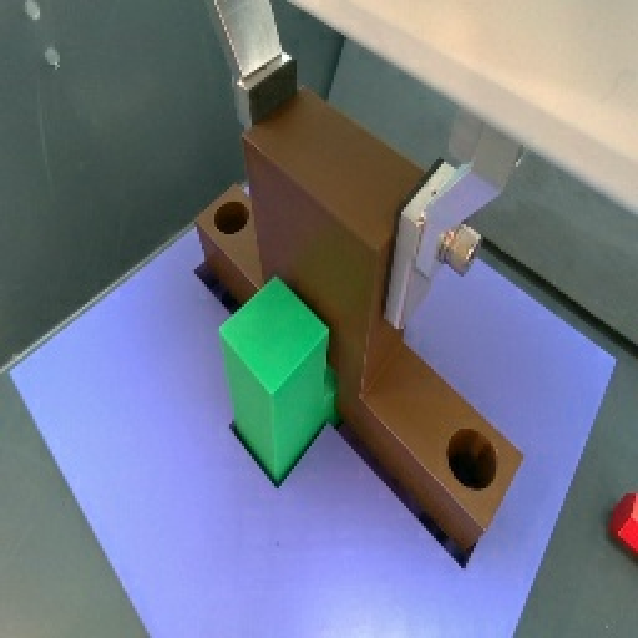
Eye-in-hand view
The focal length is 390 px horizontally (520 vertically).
From the viewpoint of this photo, the spot at pixel (188, 332) is 210 millimeters away.
From the viewpoint of this photo, the spot at pixel (477, 397) is 198 millimeters away.
From the viewpoint of this photo, the spot at pixel (63, 233) is 262 millimeters away.
From the viewpoint of this photo, the spot at pixel (370, 200) is 114 millimeters away.
From the viewpoint of this photo, the spot at pixel (297, 350) is 143 millimeters away.
